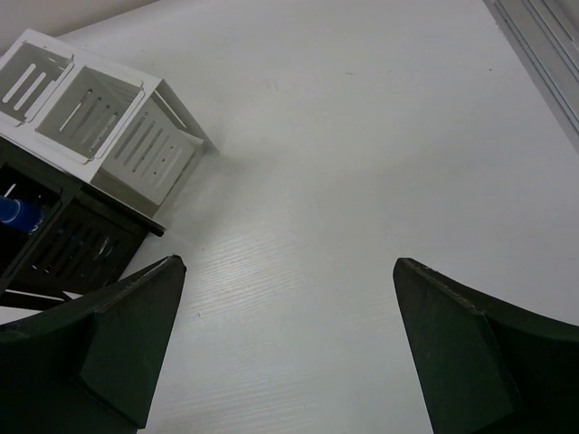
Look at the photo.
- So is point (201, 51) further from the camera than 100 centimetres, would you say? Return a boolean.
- false
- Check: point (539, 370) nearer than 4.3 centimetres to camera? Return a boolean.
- false
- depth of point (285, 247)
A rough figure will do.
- approximately 36 centimetres
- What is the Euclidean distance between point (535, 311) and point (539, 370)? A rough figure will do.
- approximately 30 centimetres
